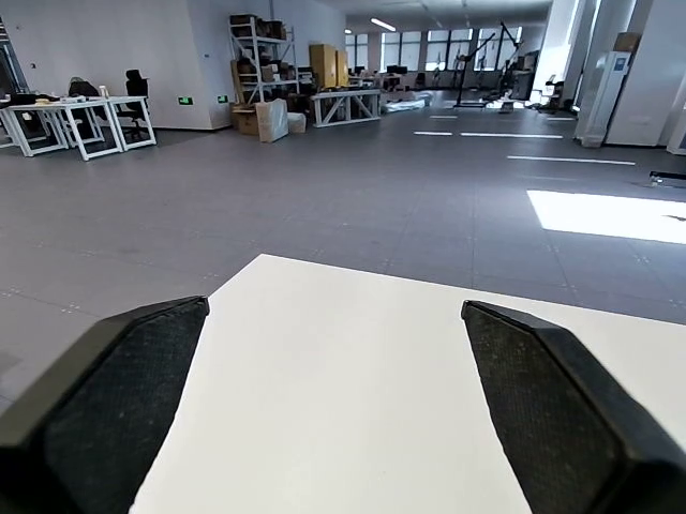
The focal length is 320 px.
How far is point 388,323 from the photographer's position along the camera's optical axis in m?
0.448

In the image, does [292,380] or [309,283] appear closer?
[292,380]

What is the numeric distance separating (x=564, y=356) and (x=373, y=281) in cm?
47.6

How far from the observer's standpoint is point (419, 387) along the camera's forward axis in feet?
1.180

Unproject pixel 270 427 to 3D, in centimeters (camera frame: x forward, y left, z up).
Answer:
(32.4, 7.2, -14.6)

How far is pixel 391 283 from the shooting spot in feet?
1.739

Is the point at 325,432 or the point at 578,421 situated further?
the point at 325,432

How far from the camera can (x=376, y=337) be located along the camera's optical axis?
0.426 metres

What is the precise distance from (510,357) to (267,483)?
279 millimetres

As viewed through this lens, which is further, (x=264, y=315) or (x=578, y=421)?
(x=264, y=315)

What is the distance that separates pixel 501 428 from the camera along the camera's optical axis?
78 millimetres

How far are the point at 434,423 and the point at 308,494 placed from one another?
0.135 m

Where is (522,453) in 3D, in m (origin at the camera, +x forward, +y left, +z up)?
(0.068, -0.038, -0.036)

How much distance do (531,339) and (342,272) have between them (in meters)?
0.497

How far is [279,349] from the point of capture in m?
0.412

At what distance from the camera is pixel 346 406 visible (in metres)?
0.342

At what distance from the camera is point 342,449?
0.304m

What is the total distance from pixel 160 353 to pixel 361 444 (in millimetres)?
277

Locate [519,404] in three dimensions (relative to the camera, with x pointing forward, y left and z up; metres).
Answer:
(0.070, -0.038, -0.027)

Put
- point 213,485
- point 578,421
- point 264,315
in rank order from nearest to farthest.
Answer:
point 578,421 < point 213,485 < point 264,315

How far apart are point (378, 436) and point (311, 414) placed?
7.1cm

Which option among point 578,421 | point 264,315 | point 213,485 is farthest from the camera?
point 264,315

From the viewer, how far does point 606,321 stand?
0.443 meters
